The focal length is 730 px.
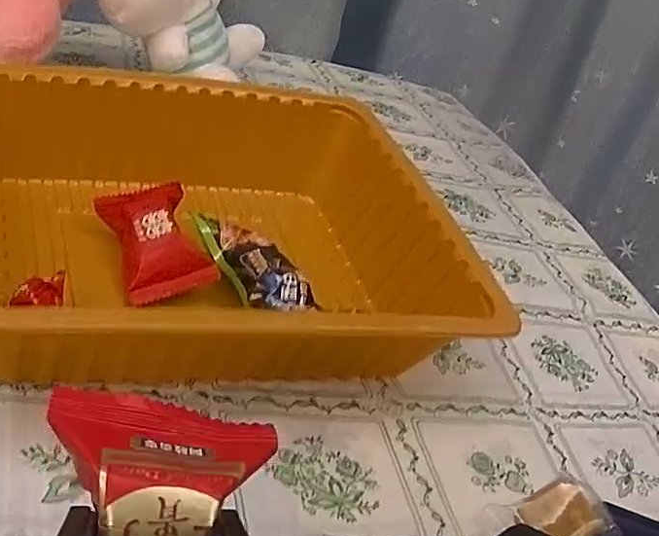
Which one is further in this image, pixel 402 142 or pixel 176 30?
pixel 402 142

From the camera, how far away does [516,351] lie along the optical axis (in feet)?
1.47

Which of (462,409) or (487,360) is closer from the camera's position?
(462,409)

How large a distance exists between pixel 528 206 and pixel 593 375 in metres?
0.21

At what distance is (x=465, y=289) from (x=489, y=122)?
61.3 centimetres

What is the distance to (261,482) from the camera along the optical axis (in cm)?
29.6

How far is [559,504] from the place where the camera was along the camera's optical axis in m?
0.20

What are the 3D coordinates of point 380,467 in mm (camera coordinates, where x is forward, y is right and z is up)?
(328, 26, -91)

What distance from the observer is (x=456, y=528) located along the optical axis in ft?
1.02

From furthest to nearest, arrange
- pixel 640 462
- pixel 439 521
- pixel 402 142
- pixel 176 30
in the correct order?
1. pixel 402 142
2. pixel 176 30
3. pixel 640 462
4. pixel 439 521

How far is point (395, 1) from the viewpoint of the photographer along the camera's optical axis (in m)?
0.84

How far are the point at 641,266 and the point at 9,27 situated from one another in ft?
2.95

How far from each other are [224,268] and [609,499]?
24.8 centimetres

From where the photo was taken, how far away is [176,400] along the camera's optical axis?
0.32m

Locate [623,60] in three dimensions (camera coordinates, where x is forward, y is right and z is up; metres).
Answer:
(0.881, 0.399, 0.275)

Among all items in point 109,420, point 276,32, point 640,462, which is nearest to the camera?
point 109,420

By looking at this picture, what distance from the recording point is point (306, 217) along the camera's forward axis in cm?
47.2

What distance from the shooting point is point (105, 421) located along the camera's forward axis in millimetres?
143

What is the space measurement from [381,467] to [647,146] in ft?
2.57

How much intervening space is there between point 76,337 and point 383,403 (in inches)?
6.49

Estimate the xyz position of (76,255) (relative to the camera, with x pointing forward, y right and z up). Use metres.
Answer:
(0.366, -0.133, 0.008)

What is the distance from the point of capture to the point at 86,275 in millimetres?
356

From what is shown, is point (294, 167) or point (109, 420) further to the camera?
point (294, 167)
